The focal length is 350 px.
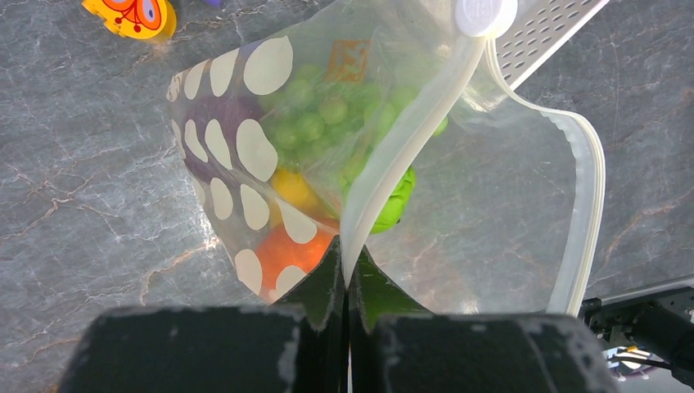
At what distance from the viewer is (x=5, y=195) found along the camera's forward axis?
0.275 metres

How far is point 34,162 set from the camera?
0.899 ft

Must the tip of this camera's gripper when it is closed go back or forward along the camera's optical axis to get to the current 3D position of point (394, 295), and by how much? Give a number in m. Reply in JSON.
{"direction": "back", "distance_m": 0.065}

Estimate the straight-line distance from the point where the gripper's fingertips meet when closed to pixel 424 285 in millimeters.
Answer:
278

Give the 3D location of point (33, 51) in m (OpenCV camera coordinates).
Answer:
(-0.232, -0.106, 0.255)

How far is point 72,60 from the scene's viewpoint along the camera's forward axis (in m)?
0.262

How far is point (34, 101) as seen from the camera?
26.4 centimetres

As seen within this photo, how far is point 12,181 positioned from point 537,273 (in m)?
0.536

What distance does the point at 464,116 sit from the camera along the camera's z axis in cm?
35.7

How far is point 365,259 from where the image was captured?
0.114 metres

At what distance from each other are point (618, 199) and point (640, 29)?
19.6 cm

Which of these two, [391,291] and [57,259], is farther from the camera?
[57,259]

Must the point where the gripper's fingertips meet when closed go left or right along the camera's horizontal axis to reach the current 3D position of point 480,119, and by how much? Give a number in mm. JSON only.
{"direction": "right", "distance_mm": 134}

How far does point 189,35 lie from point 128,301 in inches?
9.46

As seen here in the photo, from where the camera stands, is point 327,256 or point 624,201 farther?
point 624,201

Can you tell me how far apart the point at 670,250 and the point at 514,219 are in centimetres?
28.1

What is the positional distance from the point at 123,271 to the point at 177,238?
0.180ft

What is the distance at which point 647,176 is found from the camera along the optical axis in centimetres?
44.7

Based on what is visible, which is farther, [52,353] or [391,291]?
[52,353]

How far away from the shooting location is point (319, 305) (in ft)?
0.256

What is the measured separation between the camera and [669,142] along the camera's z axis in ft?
1.445

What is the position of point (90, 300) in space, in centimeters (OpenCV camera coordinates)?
(-23.4, 9.1, 31.3)

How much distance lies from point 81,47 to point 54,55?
0.75 inches

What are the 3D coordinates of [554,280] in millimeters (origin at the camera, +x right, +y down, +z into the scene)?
(261, 107, 454)

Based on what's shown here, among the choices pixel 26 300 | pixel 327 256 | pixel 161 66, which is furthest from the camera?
pixel 26 300

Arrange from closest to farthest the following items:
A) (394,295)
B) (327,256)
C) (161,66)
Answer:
(394,295) < (327,256) < (161,66)

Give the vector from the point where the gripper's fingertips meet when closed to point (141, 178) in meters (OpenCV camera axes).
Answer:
(-0.176, -0.035, 0.148)
